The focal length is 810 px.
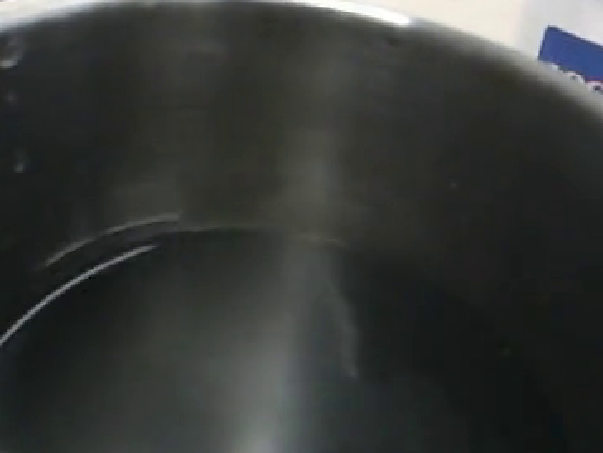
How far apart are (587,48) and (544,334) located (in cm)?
8.7

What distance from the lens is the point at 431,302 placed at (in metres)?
0.137

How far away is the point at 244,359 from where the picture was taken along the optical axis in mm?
138

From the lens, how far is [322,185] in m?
0.139

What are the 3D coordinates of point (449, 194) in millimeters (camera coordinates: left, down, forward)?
(-23, -5, 130)

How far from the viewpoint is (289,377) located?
13.7 centimetres

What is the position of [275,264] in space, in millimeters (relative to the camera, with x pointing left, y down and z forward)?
(5, 7, 143)

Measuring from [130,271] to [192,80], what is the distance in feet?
0.113

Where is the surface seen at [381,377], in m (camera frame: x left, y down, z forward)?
(-0.013, 0.024, 0.135)

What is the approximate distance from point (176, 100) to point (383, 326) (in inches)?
1.99

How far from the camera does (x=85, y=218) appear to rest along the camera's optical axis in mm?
131

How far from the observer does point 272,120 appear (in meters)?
0.133

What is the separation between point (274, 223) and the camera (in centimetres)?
14.3

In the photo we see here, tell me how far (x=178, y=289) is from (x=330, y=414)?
0.033 metres

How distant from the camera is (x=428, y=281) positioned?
138 millimetres

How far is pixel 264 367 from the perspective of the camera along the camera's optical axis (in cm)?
13.8

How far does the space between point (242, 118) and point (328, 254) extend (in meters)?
0.029

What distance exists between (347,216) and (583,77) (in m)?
0.078
